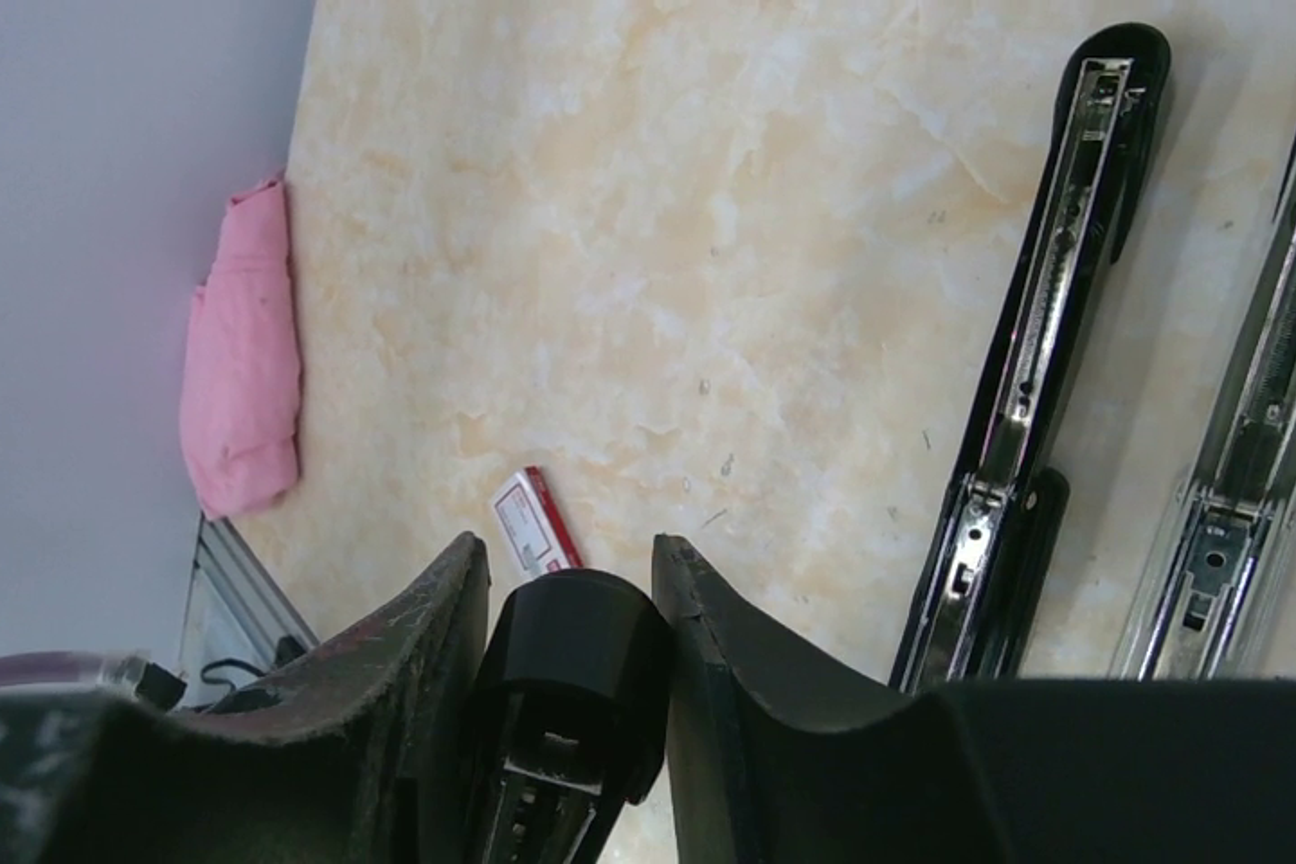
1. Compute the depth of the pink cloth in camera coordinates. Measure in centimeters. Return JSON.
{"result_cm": 62}
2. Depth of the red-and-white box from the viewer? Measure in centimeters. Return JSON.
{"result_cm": 43}
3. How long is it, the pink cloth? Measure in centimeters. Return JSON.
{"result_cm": 26}
